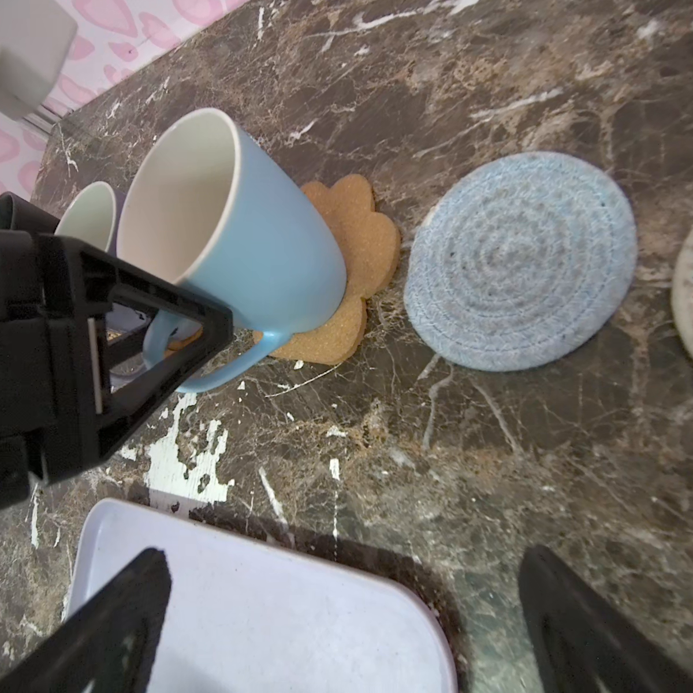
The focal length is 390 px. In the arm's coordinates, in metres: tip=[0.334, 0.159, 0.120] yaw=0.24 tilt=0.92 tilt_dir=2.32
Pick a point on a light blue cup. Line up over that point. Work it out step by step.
Light blue cup: pixel (223, 227)
Going straight down, the gripper lands at: (462, 521)
Gap right in the picture ≈ -0.050 m
Gap up in the picture ≈ 0.105 m
Picture right, in the arm's axes = (cos(yaw), sin(yaw)) = (cos(0.24), sin(0.24)) = (0.971, 0.238)
Picture up, in the arm's axes = (-sin(yaw), cos(yaw)) = (-0.238, 0.971)
Move = gap right * picture right + gap up * picture up = -0.050 * (0.971, 0.238) + 0.105 * (-0.238, 0.971) = (-0.074, 0.090) m
Goal = tip + move = (0.334, 0.159) + (-0.074, 0.090) = (0.260, 0.249) m
Length of the move = sqrt((-0.074)^2 + 0.090^2) = 0.117 m
Lined up already (within 0.02 m)? 0.117 >= 0.02, so no
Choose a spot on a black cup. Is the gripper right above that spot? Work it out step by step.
Black cup: pixel (22, 218)
Going straight down, the gripper lands at: (462, 521)
Gap right in the picture ≈ -0.288 m
Gap up in the picture ≈ 0.198 m
Picture right, in the arm's axes = (cos(yaw), sin(yaw)) = (cos(0.24), sin(0.24)) = (0.971, 0.238)
Picture up, in the arm's axes = (-sin(yaw), cos(yaw)) = (-0.238, 0.971)
Move = gap right * picture right + gap up * picture up = -0.288 * (0.971, 0.238) + 0.198 * (-0.238, 0.971) = (-0.327, 0.124) m
Goal = tip + move = (0.334, 0.159) + (-0.327, 0.124) = (0.007, 0.283) m
Length of the move = sqrt((-0.327)^2 + 0.124^2) = 0.350 m
Lined up (within 0.02 m)? 0.350 >= 0.02, so no
